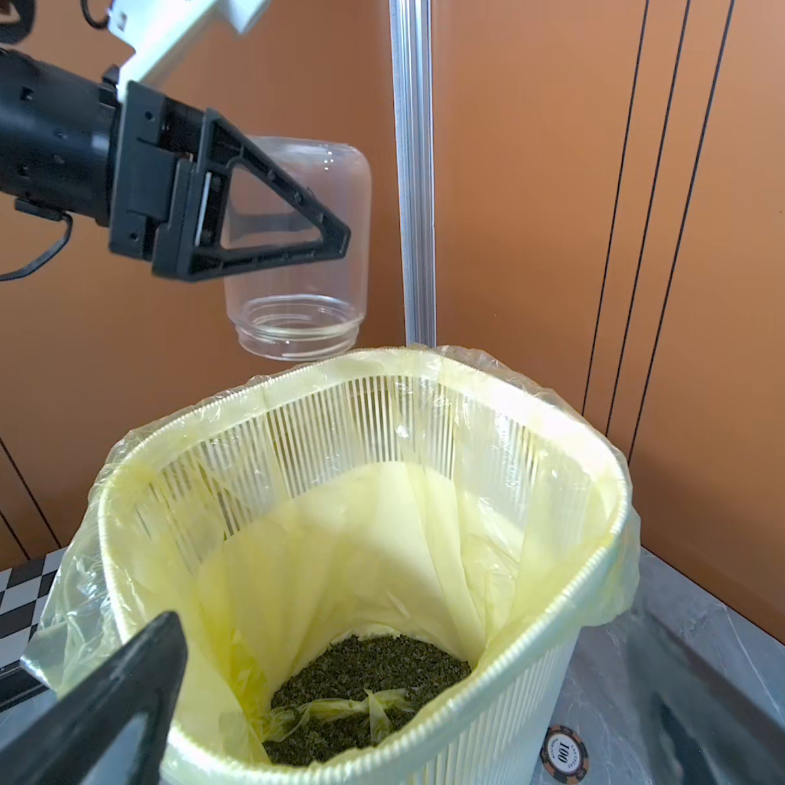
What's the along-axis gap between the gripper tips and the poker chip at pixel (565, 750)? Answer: 5.8 in
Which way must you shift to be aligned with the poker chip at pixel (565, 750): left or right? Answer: right
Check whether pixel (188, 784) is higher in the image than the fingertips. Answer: no
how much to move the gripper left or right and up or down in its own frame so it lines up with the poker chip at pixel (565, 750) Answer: 5.5 in to the right; 13.8 in down
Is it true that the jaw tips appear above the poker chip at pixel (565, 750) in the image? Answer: yes
